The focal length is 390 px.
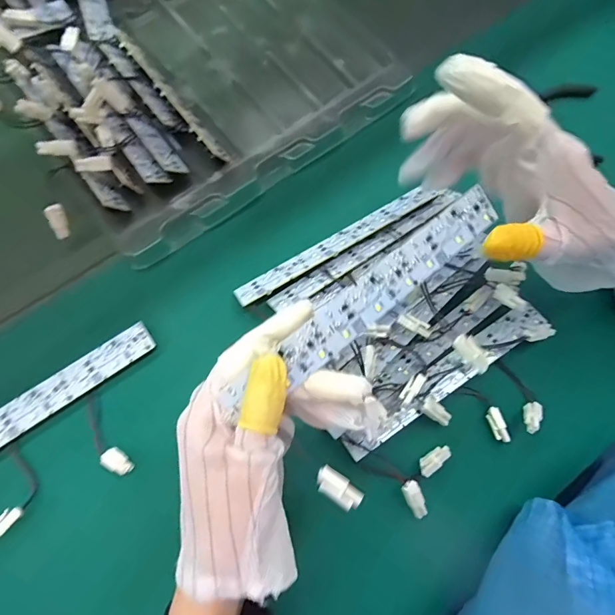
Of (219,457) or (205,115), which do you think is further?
(205,115)

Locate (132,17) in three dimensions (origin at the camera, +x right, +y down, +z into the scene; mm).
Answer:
(-179, -295, 393)

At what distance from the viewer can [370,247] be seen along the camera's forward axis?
324 millimetres

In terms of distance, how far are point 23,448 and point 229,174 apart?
0.26 m

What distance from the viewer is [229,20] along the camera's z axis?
400mm

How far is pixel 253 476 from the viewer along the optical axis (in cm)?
17.7

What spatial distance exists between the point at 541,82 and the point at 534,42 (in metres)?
0.05

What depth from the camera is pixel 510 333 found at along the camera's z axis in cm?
31.2

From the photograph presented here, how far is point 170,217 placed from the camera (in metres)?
0.32

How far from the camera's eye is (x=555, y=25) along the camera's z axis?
0.46 m

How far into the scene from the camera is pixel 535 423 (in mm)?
280

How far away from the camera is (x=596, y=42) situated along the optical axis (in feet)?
1.46

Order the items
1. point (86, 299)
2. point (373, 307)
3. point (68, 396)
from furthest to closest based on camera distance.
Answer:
1. point (86, 299)
2. point (68, 396)
3. point (373, 307)

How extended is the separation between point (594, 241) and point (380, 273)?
12.3 centimetres

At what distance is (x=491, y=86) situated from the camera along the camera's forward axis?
186 millimetres

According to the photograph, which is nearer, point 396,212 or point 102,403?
point 102,403

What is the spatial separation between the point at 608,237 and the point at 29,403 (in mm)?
392

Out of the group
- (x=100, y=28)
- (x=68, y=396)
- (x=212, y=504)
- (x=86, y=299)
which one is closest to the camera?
(x=212, y=504)

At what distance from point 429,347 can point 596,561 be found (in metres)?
0.15

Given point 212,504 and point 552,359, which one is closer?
point 212,504

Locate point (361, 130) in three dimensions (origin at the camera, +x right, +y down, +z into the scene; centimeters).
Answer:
(5.1, -16.8, 36.5)

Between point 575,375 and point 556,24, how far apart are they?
41.7cm

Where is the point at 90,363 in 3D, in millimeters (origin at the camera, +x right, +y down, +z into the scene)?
(-163, 42, 290)
